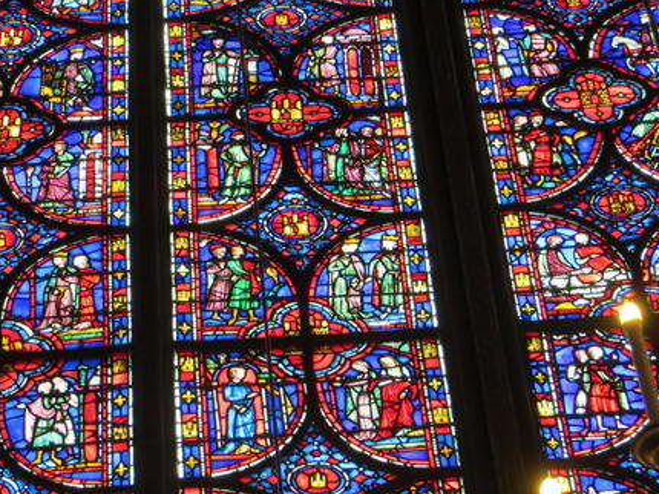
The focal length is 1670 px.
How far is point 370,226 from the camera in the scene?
852 cm

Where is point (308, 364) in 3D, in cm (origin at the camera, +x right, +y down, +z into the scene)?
(-10, 56, 802)

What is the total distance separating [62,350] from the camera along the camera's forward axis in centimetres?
809

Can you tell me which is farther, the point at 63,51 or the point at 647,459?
the point at 63,51

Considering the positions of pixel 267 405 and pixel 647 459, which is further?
pixel 267 405

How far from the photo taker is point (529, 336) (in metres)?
8.09

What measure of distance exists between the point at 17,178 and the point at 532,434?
10.00ft

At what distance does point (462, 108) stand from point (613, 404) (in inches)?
74.0

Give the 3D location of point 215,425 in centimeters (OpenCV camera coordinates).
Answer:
(-54, 84, 780)

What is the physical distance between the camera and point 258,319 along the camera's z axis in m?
8.18

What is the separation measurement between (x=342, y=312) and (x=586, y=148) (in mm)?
1642

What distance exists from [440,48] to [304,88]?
770mm

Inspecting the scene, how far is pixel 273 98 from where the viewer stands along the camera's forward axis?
904 cm

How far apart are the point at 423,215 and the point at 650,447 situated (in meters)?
3.94

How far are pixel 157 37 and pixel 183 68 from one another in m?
0.25

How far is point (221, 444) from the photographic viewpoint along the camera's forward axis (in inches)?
305

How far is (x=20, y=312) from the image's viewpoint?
8.24 m

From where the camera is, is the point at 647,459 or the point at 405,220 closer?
the point at 647,459

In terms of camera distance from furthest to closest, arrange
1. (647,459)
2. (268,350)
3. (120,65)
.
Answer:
(120,65) > (268,350) > (647,459)

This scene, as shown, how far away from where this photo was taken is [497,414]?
25.1 feet

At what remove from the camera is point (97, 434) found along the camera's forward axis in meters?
7.81

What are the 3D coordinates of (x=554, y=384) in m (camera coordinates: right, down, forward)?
(1.07, 0.65, 7.94)

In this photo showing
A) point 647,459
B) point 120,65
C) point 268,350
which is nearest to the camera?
point 647,459
